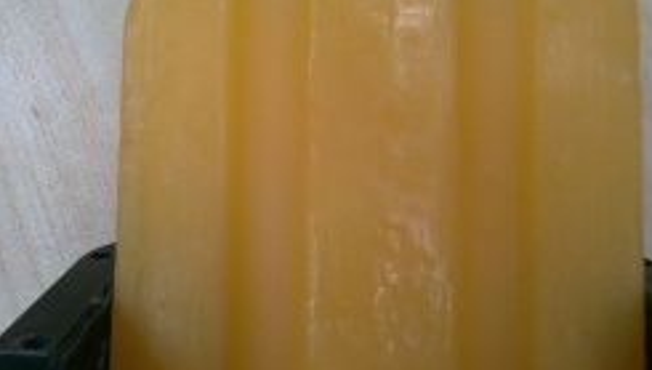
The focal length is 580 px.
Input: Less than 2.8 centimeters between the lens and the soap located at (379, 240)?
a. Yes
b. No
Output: b
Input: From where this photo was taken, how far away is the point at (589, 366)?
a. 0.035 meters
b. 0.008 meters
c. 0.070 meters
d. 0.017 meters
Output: c
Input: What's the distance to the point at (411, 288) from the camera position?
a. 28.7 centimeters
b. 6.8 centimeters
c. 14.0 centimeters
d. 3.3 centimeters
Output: b
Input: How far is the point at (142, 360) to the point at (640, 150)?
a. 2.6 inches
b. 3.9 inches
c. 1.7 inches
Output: a
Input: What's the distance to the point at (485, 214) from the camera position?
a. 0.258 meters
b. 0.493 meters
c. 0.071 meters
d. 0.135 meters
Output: c
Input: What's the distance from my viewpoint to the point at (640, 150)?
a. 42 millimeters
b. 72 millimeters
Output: b
